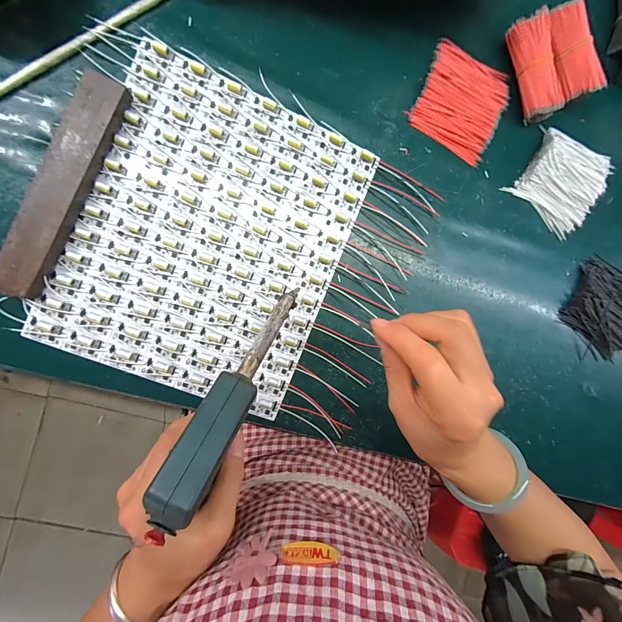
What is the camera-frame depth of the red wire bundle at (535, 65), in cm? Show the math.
Edges: (524, 18), (542, 120)
Actual span parallel to the image plane: about 10.6 cm
Span in the image = sqrt((542 - 524)^2 + (120 - 18)^2) = 104 px
Focal length: about 300 px
Depth = focal length * actual span / span in the image = 300 * 10.6 / 104 = 30.6 cm
